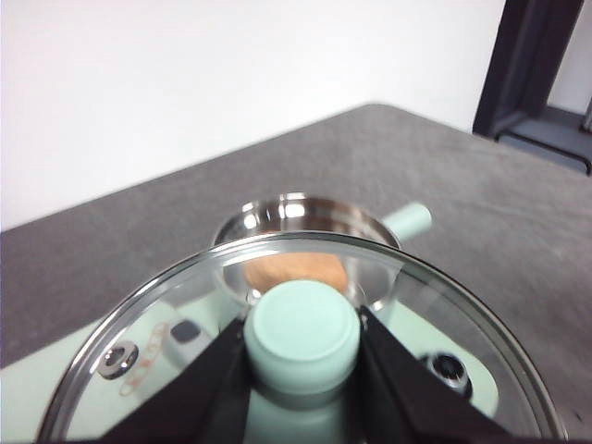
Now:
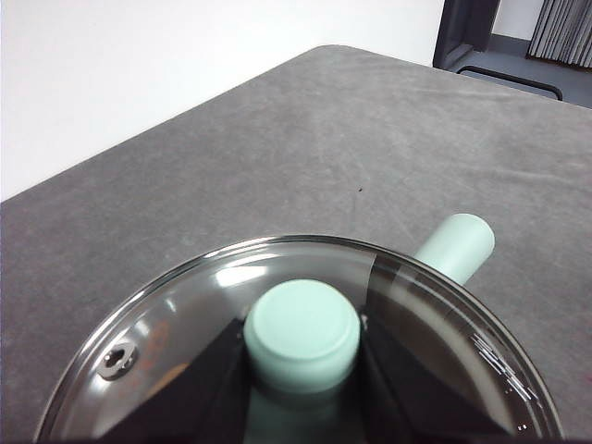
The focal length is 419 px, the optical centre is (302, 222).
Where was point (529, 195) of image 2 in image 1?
[498, 222]
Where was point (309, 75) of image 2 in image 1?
[356, 124]
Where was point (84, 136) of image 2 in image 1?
[198, 147]
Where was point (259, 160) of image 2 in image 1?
[310, 177]
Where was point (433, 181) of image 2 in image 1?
[430, 205]
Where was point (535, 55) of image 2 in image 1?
[588, 128]
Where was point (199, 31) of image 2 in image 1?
[281, 87]
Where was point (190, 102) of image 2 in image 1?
[267, 133]
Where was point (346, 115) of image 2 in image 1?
[378, 154]
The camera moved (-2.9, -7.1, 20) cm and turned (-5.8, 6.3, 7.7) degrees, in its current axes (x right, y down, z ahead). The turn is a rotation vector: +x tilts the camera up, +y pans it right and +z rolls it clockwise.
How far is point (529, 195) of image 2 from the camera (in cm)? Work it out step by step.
In image 1: (498, 222)
Lens distortion: small
Without the rotation = (498, 222) rotated by (5.8, -6.3, -7.7) degrees = (441, 158)
Parallax in x = 441 - 529 = -88 px
Pixels from centre = 441 - 302 = 139 px
Depth = (focal length * move right - pixels from centre * move ahead) / parallax = (419 * (-2.9) - 139 * 20) / (-88) = (-1215.1 - 2780) / (-88) = -3995.1 / (-88) = 45.4 cm
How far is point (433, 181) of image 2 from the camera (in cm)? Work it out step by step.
In image 1: (430, 205)
Lens distortion: small
Without the rotation = (430, 205) rotated by (5.8, -6.3, -7.7) degrees = (376, 150)
Parallax in x = 376 - 433 = -57 px
Pixels from centre = 376 - 302 = 74 px
Depth = (focal length * move right - pixels from centre * move ahead) / parallax = (419 * (-2.9) - 74 * 20) / (-57) = (-1215.1 - 1480) / (-57) = -2695.1 / (-57) = 47.3 cm
